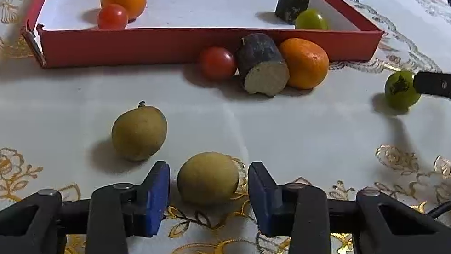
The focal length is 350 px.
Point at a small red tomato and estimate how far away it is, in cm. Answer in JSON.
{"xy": [218, 64], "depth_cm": 24.6}
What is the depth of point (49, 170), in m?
0.161
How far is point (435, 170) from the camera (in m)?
0.200
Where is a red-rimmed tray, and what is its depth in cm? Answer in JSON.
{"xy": [202, 4], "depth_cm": 37.3}
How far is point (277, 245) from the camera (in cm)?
14.2
